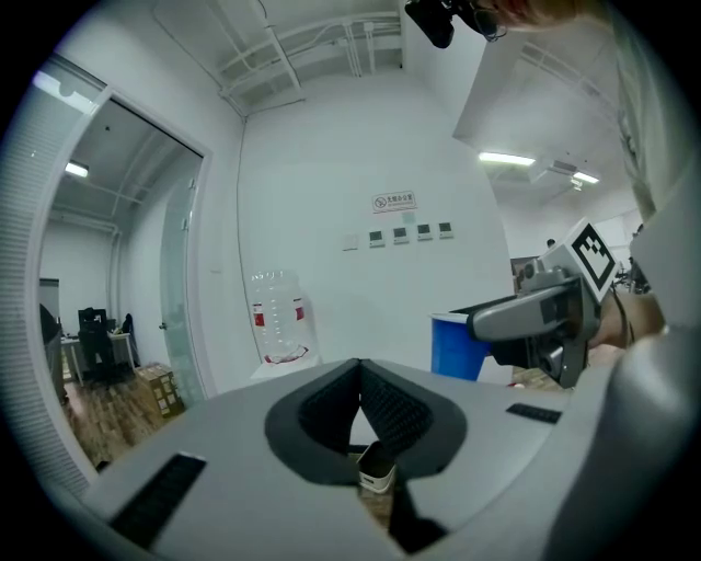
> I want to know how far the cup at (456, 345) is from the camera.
The depth is 5.4 inches.
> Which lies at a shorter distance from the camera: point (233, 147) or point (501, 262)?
That's point (501, 262).
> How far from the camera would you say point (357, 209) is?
Estimated at 36.6 inches.
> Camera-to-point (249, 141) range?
The depth is 44.0 inches.
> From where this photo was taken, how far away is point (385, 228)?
Somewhere near 35.5 inches.
